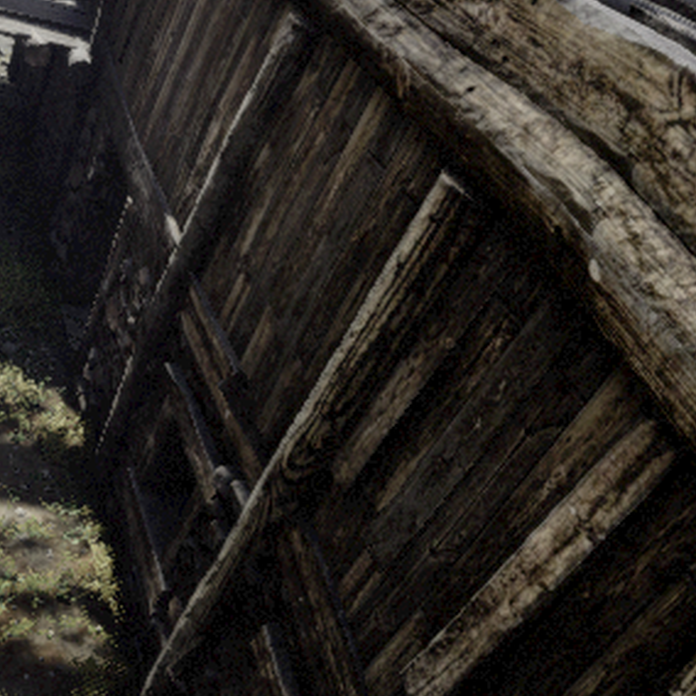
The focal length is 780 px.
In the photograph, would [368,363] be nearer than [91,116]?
Yes

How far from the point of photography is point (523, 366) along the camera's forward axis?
11.4ft

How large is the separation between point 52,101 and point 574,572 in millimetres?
11099

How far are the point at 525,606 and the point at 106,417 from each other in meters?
5.52

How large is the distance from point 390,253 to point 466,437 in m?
1.19

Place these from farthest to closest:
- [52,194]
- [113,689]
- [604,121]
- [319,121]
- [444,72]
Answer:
1. [52,194]
2. [113,689]
3. [319,121]
4. [444,72]
5. [604,121]

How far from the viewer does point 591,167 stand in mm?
3336

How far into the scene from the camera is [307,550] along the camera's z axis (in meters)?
4.50

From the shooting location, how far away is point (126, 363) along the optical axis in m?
7.36

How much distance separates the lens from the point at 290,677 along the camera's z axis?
446cm

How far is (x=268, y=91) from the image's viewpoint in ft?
18.5

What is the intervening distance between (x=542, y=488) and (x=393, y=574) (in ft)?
3.32

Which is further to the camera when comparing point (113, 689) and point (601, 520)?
point (113, 689)

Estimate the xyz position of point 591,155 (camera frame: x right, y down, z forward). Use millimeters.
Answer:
(944, -755, 3381)

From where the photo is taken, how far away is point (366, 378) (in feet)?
13.9

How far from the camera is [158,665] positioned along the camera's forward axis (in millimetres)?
5638

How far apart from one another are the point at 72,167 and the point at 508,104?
7479 millimetres

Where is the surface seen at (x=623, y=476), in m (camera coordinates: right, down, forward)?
(0.97, 0.47, 2.97)

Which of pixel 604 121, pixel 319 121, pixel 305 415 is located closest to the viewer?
pixel 604 121

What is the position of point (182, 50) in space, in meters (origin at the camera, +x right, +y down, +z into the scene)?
(-1.59, -2.76, 7.39)

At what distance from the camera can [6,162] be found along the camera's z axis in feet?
37.6

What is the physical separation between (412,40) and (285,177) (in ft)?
4.41

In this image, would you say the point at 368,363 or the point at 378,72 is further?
the point at 378,72
